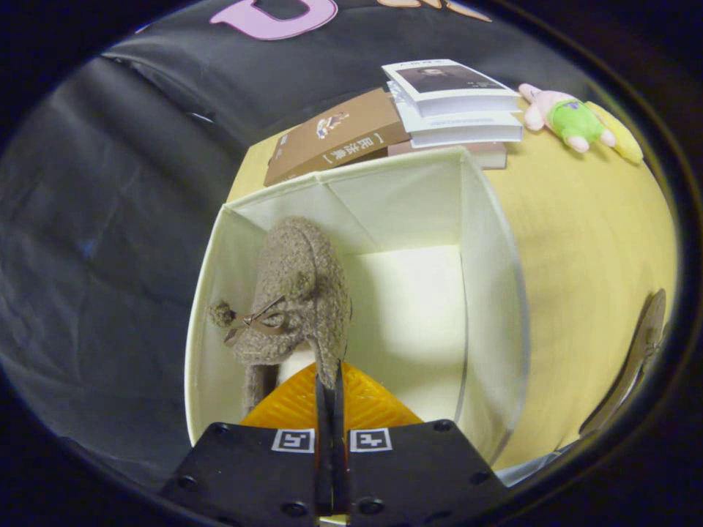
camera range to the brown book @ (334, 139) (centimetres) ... 33
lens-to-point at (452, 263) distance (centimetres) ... 23
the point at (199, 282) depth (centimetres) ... 16
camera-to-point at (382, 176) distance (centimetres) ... 15
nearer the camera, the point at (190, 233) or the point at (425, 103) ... point at (425, 103)
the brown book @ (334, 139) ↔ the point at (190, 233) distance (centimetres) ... 48
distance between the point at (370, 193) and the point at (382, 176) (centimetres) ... 2
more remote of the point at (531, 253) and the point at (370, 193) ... point at (531, 253)
